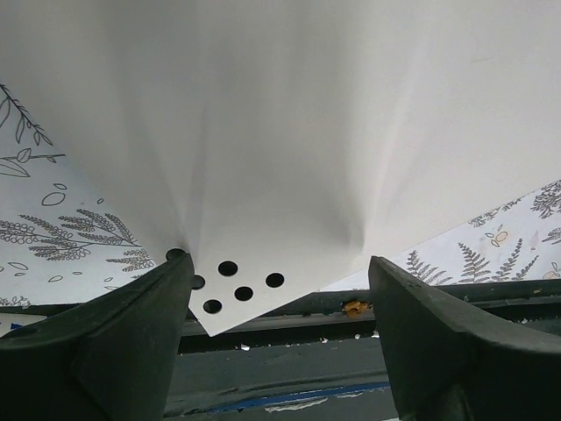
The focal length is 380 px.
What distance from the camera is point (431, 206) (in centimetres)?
15.8

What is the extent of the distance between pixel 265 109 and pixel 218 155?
2.2 cm

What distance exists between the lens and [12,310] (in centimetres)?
16.3

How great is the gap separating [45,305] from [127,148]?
94 millimetres

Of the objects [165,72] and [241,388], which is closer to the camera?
[165,72]

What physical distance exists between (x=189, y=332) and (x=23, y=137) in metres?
0.129

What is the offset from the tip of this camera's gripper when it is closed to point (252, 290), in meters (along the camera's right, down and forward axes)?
(-0.012, 0.015, 0.016)

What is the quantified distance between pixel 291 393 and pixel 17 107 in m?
0.229

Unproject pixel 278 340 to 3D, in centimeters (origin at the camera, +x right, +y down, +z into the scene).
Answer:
(-0.1, 7.7, 22.3)

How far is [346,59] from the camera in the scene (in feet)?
0.386

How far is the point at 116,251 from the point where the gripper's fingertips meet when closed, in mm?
67

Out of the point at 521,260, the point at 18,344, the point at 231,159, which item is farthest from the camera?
the point at 521,260

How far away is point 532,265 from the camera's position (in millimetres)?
238

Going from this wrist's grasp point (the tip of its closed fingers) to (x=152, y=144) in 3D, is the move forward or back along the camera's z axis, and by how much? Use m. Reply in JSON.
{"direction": "back", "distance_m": 0.029}

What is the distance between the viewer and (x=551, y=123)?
147 mm

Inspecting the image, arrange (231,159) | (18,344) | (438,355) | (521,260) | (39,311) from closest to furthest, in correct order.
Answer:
(18,344)
(438,355)
(231,159)
(39,311)
(521,260)

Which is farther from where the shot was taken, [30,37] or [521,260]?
[521,260]

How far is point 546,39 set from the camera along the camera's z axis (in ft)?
0.420

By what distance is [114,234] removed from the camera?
0.149 m

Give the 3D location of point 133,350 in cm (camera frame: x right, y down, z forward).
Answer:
(-3.5, 3.4, 9.1)

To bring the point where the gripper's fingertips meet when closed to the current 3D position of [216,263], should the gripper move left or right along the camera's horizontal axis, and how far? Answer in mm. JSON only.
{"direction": "left", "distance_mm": 25}

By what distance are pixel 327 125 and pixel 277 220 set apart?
41 millimetres

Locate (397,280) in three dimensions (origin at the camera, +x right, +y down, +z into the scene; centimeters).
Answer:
(3.4, 2.0, 11.0)

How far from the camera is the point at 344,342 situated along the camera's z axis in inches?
9.37

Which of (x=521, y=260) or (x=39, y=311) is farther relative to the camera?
(x=521, y=260)

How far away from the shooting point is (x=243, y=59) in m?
0.112
